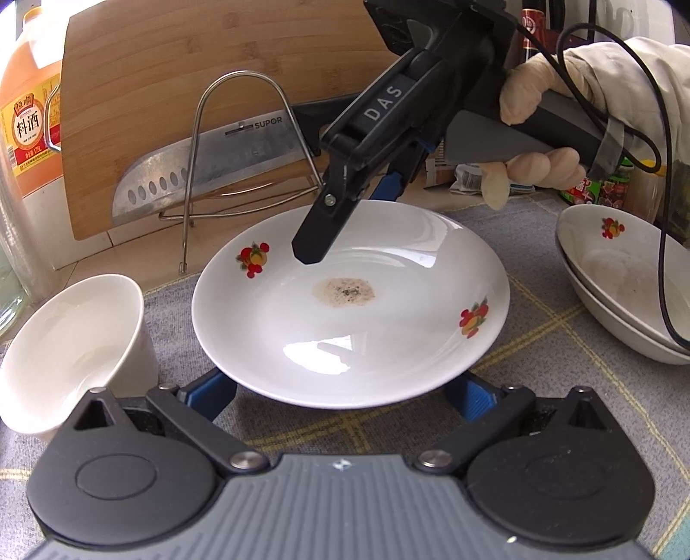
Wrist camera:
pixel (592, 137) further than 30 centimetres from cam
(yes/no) No.
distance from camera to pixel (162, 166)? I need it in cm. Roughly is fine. Roughly 21 centimetres.
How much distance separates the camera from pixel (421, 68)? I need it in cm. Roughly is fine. Somewhere near 11 centimetres.
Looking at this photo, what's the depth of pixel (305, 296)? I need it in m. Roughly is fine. Approximately 0.19 metres.
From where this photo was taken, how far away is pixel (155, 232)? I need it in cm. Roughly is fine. Depth: 32 centimetres.
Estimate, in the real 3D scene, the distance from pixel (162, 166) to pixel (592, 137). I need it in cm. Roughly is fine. 30 centimetres
